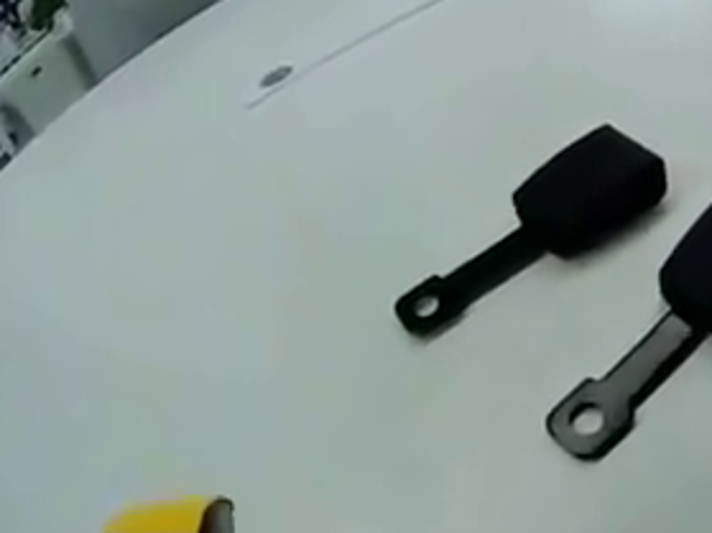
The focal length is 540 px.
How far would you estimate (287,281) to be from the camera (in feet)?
1.104

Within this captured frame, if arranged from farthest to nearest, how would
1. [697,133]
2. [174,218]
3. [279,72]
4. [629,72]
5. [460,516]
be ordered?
[279,72] > [174,218] > [629,72] > [697,133] > [460,516]

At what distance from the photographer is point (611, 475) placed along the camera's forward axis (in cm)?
18.7

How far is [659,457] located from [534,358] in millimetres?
74

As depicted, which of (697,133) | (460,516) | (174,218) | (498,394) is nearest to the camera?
(460,516)

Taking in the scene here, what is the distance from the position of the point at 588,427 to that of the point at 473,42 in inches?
14.70

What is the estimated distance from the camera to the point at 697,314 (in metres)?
0.192

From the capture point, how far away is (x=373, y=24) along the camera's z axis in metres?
0.566

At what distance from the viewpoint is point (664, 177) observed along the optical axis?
0.826ft

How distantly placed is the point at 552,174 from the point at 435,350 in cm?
11.0

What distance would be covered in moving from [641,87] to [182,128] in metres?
0.464

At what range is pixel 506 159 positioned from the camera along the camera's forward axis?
1.084ft

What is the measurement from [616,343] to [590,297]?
3.0 cm

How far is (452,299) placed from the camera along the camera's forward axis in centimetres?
27.0

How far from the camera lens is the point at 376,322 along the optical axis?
28.7 centimetres

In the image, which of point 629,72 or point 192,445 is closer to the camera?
point 192,445

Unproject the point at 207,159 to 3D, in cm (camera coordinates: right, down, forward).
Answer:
(-14.4, -9.6, 49.3)

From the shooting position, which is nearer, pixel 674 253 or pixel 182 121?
pixel 674 253

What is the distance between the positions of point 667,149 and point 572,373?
0.535ft

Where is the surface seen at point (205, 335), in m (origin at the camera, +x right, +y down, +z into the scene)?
(-0.099, 0.043, 0.337)

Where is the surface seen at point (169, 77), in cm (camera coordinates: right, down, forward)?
(-28.9, -26.2, 73.0)

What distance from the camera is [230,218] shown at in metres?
0.410

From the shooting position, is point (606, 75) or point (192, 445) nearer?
point (192, 445)
